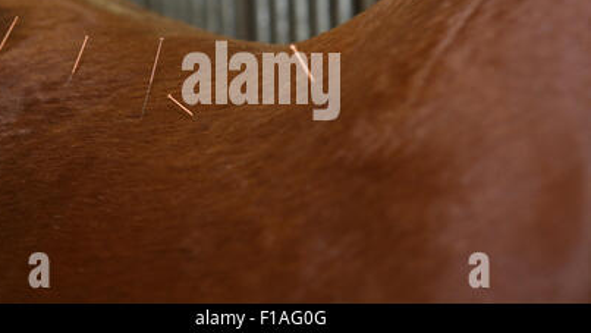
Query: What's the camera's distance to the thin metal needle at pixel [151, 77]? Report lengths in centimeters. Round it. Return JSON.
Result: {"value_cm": 89}
